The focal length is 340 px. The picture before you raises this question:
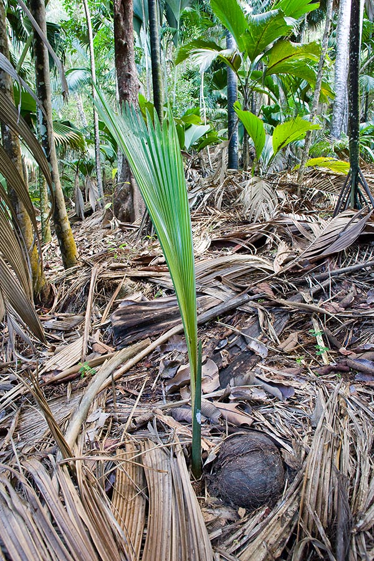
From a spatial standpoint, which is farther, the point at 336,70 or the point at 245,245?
the point at 336,70

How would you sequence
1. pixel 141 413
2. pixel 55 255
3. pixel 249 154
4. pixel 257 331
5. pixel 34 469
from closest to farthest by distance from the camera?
pixel 34 469, pixel 141 413, pixel 257 331, pixel 55 255, pixel 249 154

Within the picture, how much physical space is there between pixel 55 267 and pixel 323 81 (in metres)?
3.83

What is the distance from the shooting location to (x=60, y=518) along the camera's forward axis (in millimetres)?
698

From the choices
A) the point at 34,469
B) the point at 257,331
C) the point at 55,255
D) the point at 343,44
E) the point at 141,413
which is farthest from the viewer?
the point at 343,44

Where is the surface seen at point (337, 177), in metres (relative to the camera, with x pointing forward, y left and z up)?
(3.37, -1.49, 1.02)

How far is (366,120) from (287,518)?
13685 mm

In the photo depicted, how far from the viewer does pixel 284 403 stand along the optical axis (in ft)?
3.96

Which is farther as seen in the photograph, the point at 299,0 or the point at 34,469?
the point at 299,0

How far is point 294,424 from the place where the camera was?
3.66 feet

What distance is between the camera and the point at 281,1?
319cm

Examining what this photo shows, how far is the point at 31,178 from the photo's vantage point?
540cm

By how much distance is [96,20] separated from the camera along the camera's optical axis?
32.8 ft

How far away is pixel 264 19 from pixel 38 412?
3.62 meters

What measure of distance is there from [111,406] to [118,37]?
3.66m

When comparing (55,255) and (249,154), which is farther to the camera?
(249,154)

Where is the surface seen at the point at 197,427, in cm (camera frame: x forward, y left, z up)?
(88, -3, -38)

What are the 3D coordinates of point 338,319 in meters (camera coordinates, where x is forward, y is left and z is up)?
(1.56, -0.70, -0.18)

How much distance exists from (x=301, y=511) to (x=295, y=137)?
288 cm

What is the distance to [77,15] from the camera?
9195mm

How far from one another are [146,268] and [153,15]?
2248 mm

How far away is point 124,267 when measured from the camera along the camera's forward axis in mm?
2281

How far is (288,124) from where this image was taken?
273 centimetres
